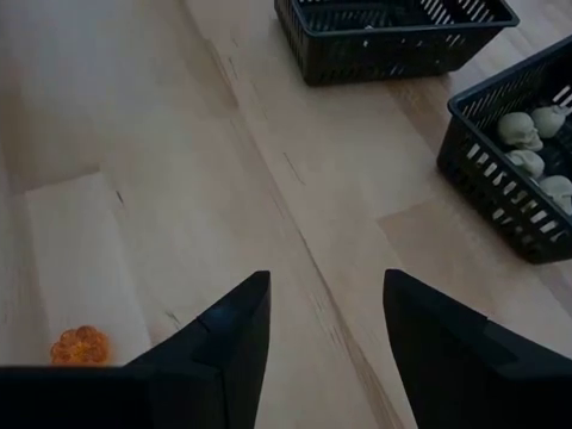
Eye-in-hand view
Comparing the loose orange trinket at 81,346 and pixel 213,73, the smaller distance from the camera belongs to the loose orange trinket at 81,346.
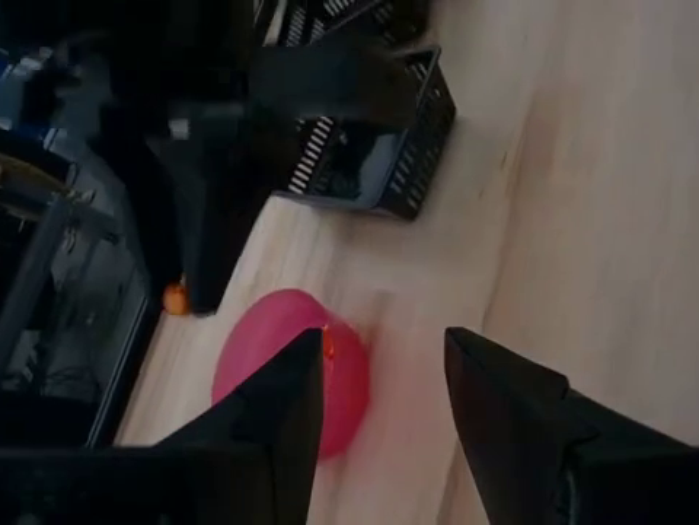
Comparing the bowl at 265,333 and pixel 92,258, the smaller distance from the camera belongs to the bowl at 265,333.
